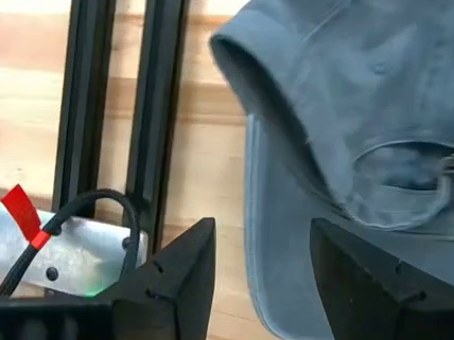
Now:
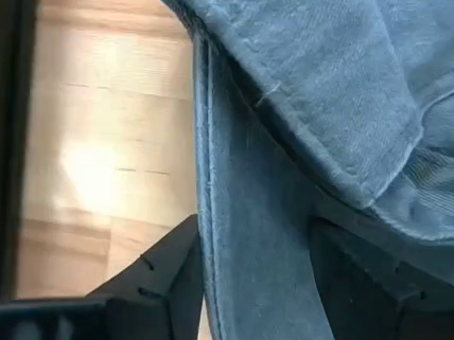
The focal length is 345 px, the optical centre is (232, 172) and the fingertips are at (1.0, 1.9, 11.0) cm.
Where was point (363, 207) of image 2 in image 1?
[339, 203]
